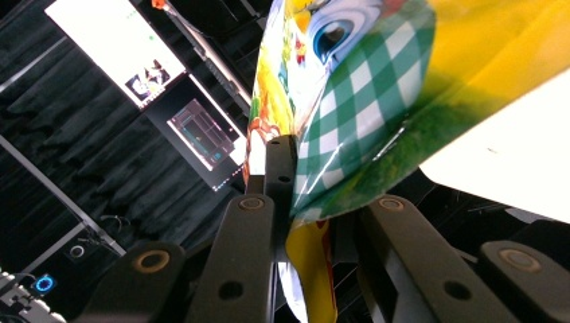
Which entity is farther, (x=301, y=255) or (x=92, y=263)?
(x=92, y=263)

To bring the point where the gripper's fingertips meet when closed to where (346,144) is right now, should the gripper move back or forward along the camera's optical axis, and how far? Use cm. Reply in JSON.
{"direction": "back", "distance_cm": 4.5}

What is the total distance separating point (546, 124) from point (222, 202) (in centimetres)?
216.3

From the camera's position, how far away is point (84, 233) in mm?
2115

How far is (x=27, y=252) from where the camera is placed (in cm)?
209.8

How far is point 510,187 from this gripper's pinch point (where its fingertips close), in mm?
415

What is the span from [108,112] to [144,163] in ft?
1.492

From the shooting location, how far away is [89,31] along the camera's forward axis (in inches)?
67.84

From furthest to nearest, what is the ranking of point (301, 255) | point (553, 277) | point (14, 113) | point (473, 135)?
point (14, 113)
point (473, 135)
point (301, 255)
point (553, 277)

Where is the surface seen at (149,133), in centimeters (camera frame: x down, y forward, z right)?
(-20.4, 217.8, -100.1)

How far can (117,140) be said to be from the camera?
2159 millimetres

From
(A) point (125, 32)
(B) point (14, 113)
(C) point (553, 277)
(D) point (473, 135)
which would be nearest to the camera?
(C) point (553, 277)

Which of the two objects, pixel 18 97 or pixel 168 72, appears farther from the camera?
pixel 18 97

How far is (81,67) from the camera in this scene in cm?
210.5

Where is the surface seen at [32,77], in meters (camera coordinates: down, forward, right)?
(-0.602, 2.078, -1.802)

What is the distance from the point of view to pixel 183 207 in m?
2.258

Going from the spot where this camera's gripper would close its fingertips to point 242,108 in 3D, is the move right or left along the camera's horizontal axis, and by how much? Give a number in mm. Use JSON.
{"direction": "left", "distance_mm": 263}

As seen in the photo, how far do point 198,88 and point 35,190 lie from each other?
1.463 meters

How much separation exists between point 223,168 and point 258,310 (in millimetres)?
1824

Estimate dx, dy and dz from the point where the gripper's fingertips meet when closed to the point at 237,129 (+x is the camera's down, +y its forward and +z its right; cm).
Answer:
(-20.2, 171.2, -29.9)

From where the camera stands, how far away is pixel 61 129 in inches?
83.48

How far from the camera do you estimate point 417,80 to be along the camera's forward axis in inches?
2.30

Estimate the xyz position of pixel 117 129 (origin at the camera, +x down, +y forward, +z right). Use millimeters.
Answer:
(-232, 2150, -1230)

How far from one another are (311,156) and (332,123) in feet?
0.034

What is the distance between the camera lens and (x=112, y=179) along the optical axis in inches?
85.49

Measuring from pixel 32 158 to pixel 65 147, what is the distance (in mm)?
233

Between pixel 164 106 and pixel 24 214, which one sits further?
pixel 24 214
